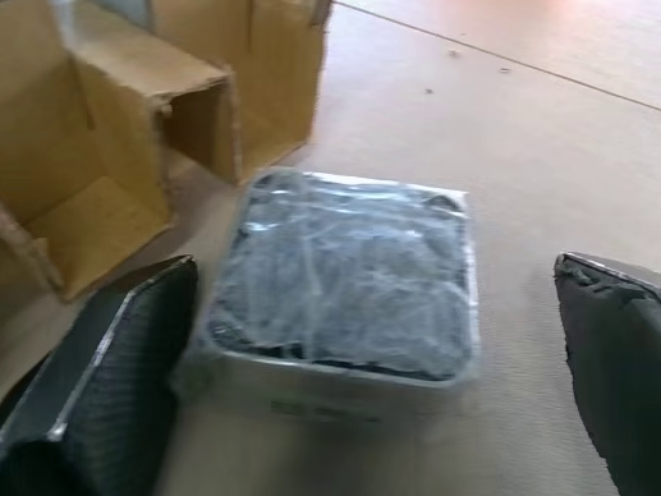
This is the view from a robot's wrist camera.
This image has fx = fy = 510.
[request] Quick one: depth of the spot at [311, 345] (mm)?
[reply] approx. 80 millimeters
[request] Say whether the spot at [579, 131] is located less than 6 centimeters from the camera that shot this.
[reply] no
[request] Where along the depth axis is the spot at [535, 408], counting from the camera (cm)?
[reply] approx. 9.0 centimeters
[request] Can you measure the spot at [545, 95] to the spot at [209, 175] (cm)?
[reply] approx. 11.0 centimeters
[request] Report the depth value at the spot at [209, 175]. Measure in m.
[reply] approx. 0.124 meters
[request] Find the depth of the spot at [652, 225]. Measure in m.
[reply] approx. 0.124 meters
